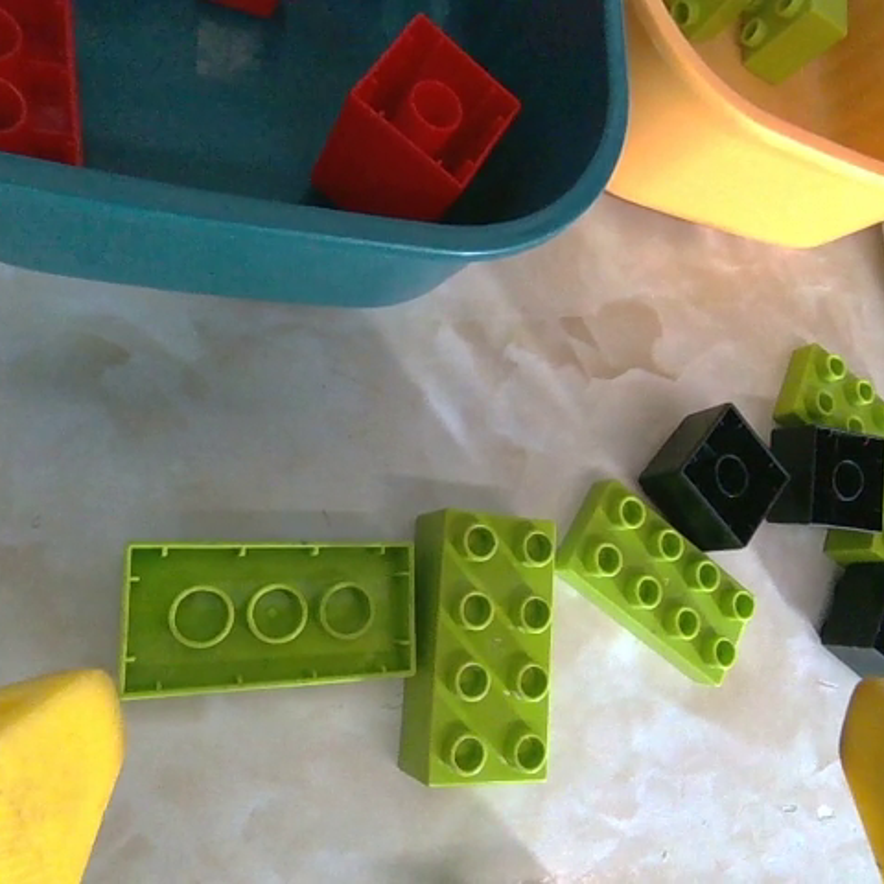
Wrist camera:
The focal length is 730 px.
**Direction check: does moving the green brick near (220,616) to the lime brick near (477,695) mean going left or right in the image?
A: left
B: right**
B

**Is it true that advancing the gripper 2 centimetres would make its fingertips overshoot the lime brick near (477,695)?
A: Yes
B: No**
B

